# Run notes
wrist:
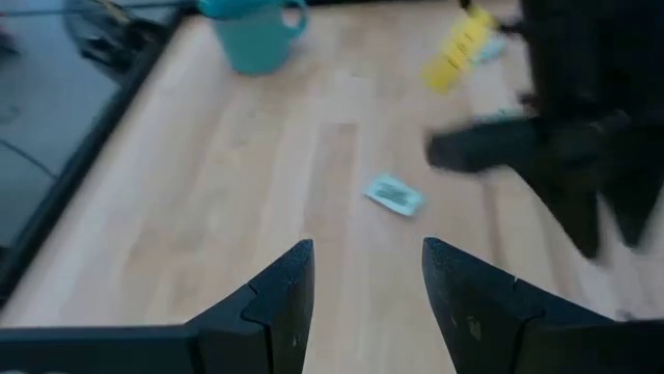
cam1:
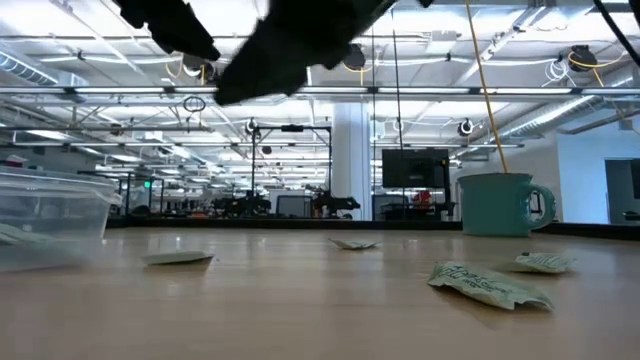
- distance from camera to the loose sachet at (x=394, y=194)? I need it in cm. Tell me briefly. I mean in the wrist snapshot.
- Roughly 36.1cm from the viewpoint.
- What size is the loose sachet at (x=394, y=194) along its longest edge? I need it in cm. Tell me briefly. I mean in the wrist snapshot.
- I make the loose sachet at (x=394, y=194) about 5.9cm.
